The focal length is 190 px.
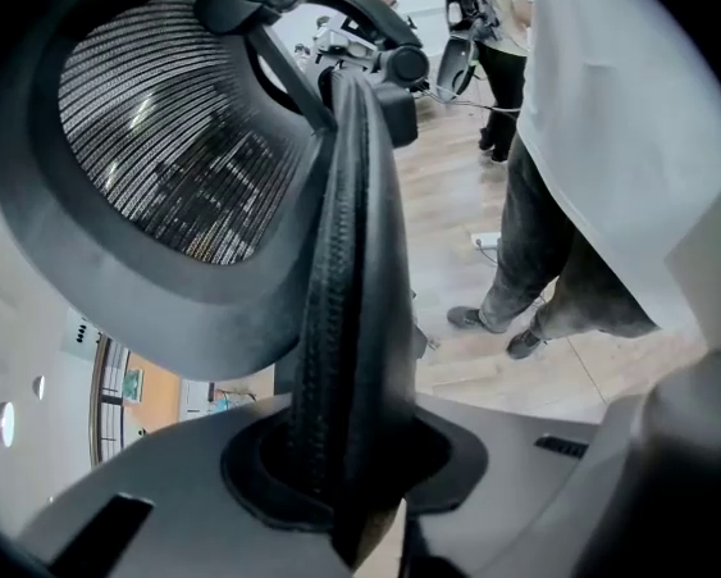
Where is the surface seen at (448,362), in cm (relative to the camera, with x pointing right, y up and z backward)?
(45.4, -36.9, -90.2)

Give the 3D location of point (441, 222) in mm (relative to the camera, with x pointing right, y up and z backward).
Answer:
(550, 457, -1239)

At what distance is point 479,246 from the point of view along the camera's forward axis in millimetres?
1048

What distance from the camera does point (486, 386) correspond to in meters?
0.788

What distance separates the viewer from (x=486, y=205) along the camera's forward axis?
1.164m

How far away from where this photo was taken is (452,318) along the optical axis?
0.942 metres

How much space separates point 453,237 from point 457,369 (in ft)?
2.606

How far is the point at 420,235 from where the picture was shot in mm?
1255

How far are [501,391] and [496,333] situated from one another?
11.39 inches

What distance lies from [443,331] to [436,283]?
27.9 centimetres

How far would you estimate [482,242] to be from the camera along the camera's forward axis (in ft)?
3.397

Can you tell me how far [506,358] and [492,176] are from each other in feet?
4.367

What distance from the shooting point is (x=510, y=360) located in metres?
0.791

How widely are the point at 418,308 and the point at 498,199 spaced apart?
0.992 m

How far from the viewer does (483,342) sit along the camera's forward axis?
2.871 ft

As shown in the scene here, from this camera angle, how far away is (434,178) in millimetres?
1426

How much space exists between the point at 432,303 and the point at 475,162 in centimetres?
132.5

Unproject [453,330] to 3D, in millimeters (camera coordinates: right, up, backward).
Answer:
(496, -213, -955)
